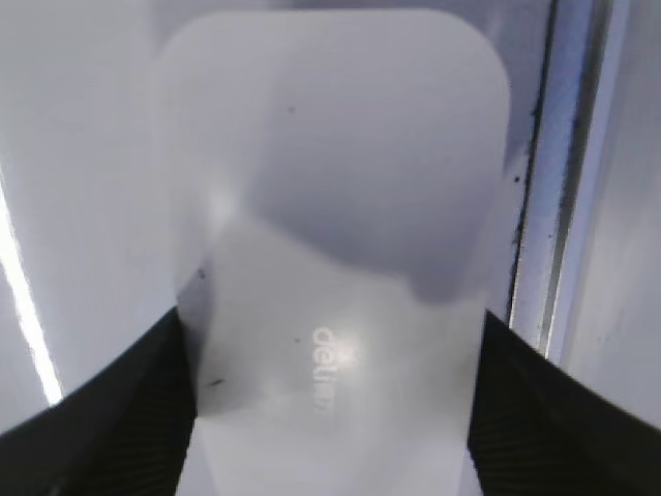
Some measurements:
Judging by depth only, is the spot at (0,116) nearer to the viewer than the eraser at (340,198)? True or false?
false
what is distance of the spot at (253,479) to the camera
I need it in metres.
0.123 m or so.
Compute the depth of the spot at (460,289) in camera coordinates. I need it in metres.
0.098 m or so.
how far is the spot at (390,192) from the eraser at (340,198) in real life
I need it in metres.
roughly 0.009 m
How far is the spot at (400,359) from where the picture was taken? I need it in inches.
Somewhere near 4.1 in.
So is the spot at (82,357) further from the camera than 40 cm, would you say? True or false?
false
